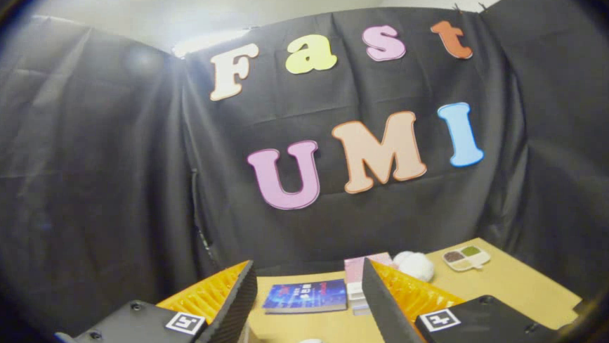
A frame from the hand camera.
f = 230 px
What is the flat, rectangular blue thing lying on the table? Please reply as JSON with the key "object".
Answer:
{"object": "book"}
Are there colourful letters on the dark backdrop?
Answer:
Yes, there are.
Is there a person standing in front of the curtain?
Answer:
No, nobody is there.
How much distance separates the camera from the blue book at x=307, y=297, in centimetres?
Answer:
61.9 centimeters
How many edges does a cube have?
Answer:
A cube has twelve edges.
